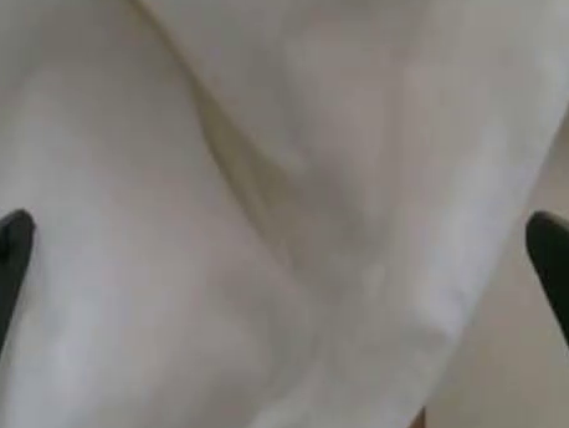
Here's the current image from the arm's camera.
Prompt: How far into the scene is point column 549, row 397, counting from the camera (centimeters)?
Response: 26.4 cm

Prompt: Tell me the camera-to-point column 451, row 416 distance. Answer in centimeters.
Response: 28.5 cm

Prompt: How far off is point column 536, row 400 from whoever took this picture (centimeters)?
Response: 26.7 cm

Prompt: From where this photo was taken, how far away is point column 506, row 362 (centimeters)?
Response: 26.9 cm

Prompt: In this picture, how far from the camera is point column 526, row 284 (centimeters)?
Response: 26.0 cm

